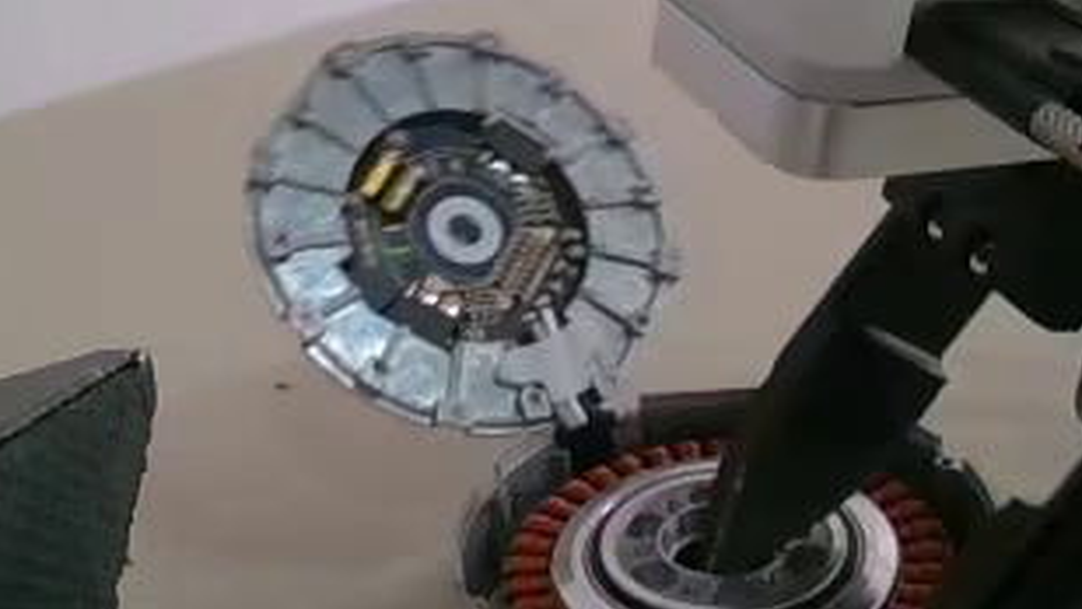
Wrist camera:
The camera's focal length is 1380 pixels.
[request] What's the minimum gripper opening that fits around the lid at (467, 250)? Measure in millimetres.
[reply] 78 mm
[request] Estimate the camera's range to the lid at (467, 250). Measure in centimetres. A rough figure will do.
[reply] 25 cm
